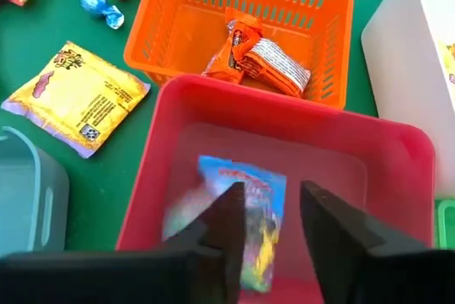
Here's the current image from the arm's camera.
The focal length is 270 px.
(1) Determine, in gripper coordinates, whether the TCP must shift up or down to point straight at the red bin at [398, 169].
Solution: down
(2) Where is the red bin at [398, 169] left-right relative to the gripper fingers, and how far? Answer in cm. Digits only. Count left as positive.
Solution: -10.6
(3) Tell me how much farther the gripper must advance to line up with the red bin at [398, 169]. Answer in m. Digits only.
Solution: 0.094
